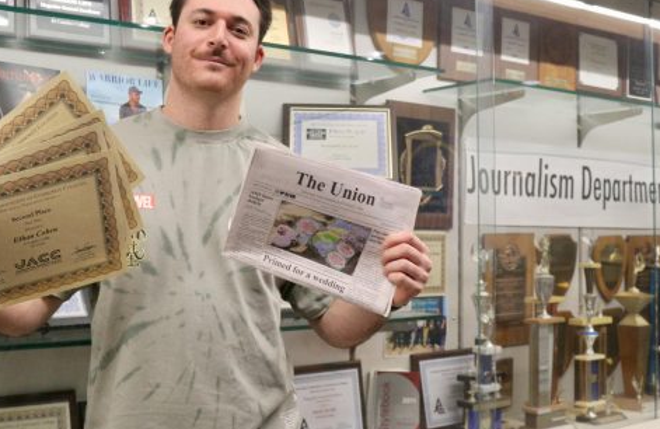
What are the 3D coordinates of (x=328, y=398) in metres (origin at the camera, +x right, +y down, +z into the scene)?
(0.00, 0.49, 2.01)

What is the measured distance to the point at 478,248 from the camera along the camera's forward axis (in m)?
2.22

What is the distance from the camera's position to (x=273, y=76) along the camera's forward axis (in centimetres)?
197

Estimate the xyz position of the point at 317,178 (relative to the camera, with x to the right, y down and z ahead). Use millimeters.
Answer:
(-21, -59, 1239)

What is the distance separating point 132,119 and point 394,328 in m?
1.05

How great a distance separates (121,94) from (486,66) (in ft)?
3.59

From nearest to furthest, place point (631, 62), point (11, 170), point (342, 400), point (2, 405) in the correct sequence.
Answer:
point (11, 170) → point (2, 405) → point (342, 400) → point (631, 62)

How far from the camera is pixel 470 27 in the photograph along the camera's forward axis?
2257 mm

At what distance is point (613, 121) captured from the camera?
2708 mm

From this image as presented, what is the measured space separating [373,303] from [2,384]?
84 centimetres

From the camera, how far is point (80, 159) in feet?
3.78

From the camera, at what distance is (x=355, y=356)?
6.90 ft

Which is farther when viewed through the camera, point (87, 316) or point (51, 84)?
point (87, 316)

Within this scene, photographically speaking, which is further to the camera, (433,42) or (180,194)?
(433,42)

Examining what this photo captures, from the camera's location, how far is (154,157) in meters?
1.30

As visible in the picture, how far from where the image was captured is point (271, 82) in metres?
1.98

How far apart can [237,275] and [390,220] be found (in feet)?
0.90

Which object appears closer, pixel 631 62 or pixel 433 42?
pixel 433 42

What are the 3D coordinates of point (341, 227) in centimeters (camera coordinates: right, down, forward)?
(2, 2, 127)

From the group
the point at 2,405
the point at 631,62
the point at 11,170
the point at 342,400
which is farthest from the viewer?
the point at 631,62

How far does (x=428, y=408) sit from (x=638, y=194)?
1.18 meters

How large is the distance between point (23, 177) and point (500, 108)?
1626 mm

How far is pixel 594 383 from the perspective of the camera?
247 cm
